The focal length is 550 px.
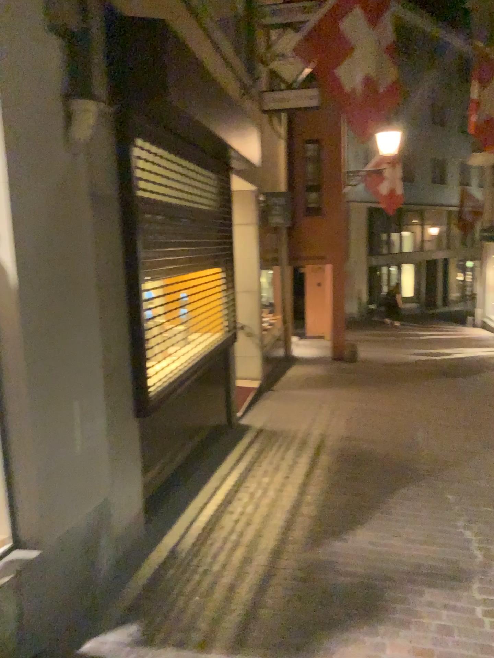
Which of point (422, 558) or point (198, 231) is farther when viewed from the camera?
point (198, 231)

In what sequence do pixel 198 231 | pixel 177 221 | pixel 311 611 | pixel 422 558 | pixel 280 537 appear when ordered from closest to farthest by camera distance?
pixel 311 611 → pixel 422 558 → pixel 280 537 → pixel 177 221 → pixel 198 231

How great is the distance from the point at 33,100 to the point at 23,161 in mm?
295

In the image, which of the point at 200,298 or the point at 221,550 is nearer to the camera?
the point at 221,550

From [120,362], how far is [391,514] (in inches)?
86.7

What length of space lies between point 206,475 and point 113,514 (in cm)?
150

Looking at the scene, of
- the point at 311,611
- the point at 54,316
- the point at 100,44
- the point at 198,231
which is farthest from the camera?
the point at 198,231

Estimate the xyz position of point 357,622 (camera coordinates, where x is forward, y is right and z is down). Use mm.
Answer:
(2660, 541, 1455)

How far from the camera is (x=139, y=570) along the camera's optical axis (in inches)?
122

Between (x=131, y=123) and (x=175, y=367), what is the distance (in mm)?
1792

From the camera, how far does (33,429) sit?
2410mm

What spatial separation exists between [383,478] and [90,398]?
2779 millimetres

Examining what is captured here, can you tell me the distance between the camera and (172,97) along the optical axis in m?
3.56

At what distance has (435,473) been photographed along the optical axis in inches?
188

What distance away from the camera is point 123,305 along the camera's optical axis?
3.30 meters

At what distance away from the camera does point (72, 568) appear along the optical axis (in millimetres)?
2699

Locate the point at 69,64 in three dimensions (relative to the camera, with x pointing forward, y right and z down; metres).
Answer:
(2.65, -0.85, -1.24)

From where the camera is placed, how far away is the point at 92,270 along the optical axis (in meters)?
2.94

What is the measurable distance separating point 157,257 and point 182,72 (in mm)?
1190

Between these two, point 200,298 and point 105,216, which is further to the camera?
point 200,298

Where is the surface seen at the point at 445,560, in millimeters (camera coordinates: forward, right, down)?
(3277, 1188, 1424)

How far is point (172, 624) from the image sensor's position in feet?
8.61

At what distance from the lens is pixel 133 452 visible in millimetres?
3471
